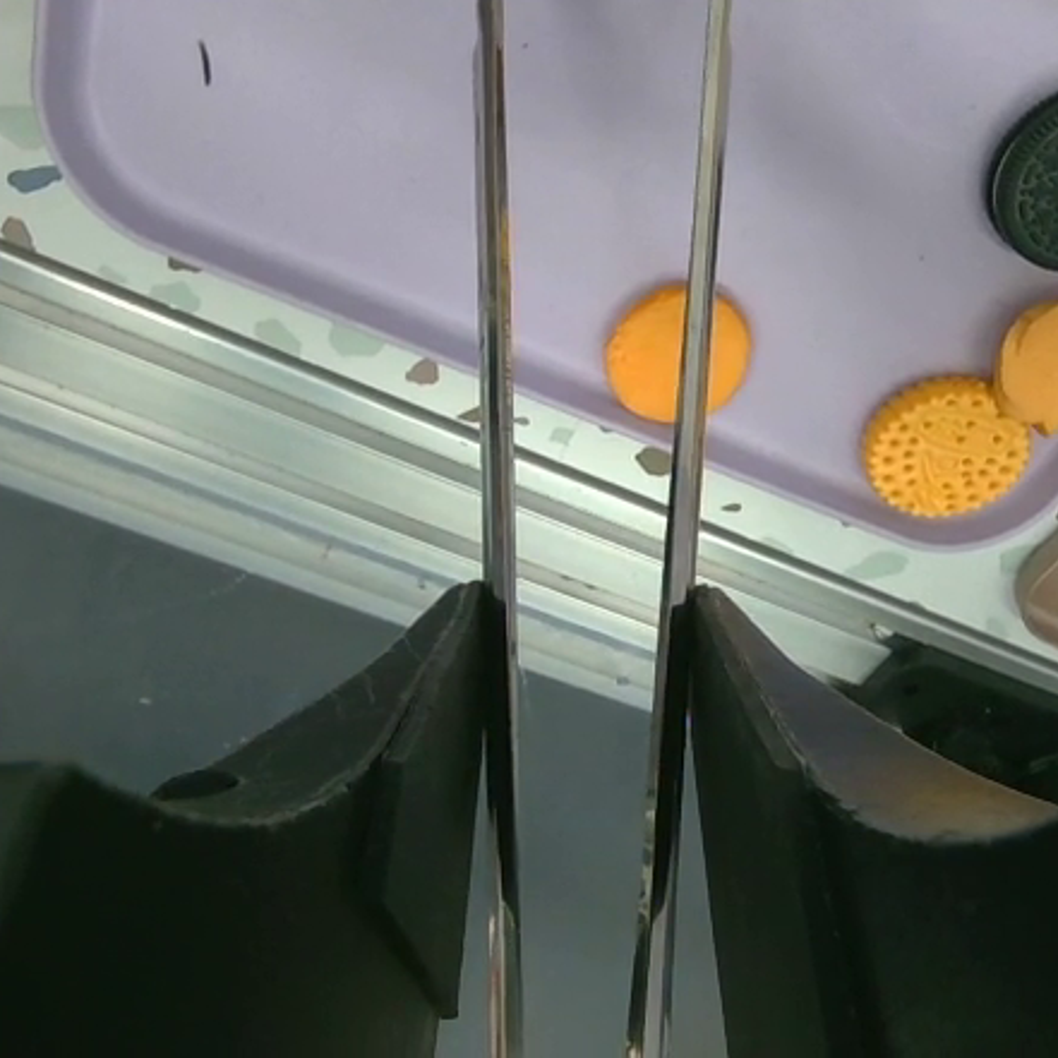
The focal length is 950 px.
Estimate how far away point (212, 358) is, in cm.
28.9
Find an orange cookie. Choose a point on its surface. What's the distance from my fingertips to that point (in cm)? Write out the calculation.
Where the fingertips would meet: at (588, 610), depth ≈ 14.9 cm
Orange cookie: at (944, 452), depth ≈ 28.2 cm
Ahead = object depth − fingertip depth = 28.2 − 14.9 = 13.3 cm
Right of the fingertips ≈ 10.5 cm
Down from the fingertips ≈ -3.1 cm
Total distance = √(ahead² + right² + down²) = √(13.3² + 10.5² + (-3.1)²) = 17.2 cm
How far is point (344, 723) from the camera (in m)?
0.09
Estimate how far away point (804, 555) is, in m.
0.33
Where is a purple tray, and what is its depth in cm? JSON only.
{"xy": [900, 32], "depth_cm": 22.2}
